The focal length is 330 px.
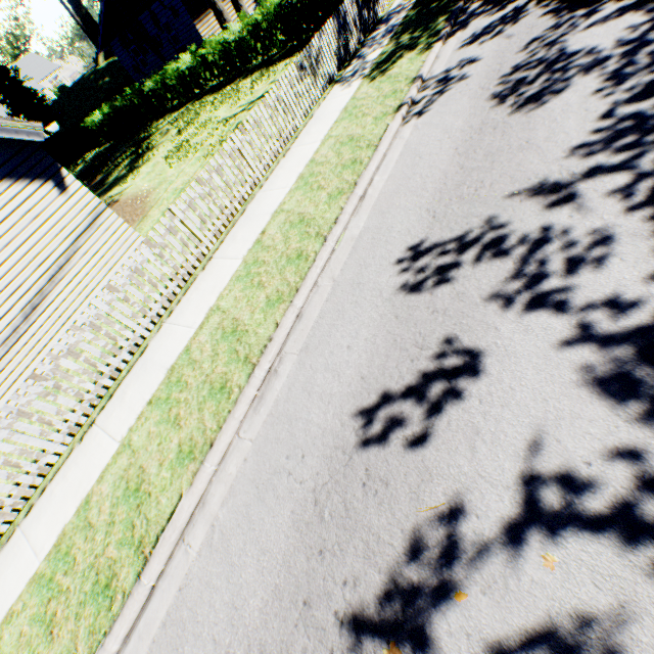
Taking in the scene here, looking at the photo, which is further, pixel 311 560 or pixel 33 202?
pixel 33 202

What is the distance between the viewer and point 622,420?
2.76 metres

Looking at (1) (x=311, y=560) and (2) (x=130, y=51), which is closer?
(1) (x=311, y=560)

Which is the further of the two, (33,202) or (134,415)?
(33,202)

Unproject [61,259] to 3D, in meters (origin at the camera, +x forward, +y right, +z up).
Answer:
(7.95, -6.44, 1.65)

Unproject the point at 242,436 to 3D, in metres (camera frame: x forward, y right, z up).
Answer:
(4.46, -1.15, -1.50)

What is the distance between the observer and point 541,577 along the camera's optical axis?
2.47 meters

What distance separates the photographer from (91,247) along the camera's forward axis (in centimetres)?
840

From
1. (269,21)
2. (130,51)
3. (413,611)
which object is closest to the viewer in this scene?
(413,611)

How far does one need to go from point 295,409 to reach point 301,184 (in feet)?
17.8

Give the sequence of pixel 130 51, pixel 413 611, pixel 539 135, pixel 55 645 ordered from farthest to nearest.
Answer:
pixel 130 51, pixel 539 135, pixel 55 645, pixel 413 611

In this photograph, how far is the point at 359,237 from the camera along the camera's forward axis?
5715 mm

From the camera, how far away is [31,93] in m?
31.9

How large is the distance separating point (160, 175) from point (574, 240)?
50.4 ft

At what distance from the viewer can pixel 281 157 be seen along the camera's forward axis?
8.95 metres

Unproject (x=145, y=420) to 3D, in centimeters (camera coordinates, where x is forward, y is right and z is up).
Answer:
(537, -298, -154)

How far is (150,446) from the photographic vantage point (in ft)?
16.4

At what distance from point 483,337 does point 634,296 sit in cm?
141

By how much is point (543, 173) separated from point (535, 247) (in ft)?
4.70

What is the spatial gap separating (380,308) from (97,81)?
60316 millimetres

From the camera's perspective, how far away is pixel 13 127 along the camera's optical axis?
6.69m

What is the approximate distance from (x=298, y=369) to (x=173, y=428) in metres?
2.18

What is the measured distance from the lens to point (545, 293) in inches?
144
